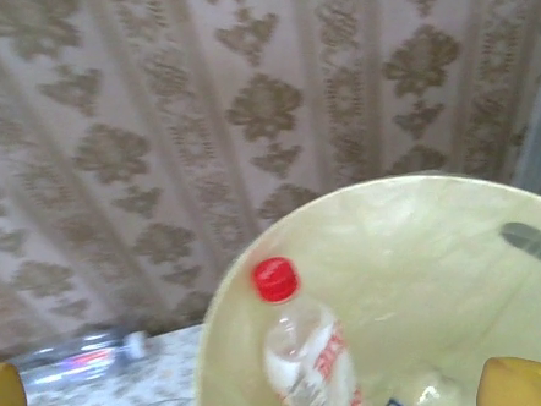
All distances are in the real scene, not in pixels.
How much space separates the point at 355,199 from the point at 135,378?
16.01 inches

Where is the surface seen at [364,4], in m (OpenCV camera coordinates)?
(0.071, -0.152, 0.369)

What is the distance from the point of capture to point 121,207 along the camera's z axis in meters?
0.464

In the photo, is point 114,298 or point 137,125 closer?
point 137,125

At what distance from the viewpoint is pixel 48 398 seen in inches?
23.30

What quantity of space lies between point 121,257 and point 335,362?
28.9cm

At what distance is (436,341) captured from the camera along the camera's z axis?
41.5cm

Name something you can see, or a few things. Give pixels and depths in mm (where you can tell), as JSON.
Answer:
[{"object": "bin", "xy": [438, 264], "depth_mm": 384}, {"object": "clear plastic bottle", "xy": [310, 387]}]

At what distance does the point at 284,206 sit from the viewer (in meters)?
0.516

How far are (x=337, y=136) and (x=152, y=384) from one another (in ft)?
1.233

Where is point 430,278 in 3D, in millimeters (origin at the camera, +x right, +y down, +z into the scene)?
(130, 61, 396)

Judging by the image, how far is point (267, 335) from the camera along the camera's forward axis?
1.105 feet

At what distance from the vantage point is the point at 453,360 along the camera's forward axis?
1.389 ft

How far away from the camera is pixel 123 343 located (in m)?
0.576

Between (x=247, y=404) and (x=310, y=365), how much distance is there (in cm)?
4.9

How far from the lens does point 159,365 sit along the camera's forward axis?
1.957 feet

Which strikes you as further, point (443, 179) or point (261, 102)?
point (261, 102)

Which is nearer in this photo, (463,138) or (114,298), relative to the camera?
(463,138)
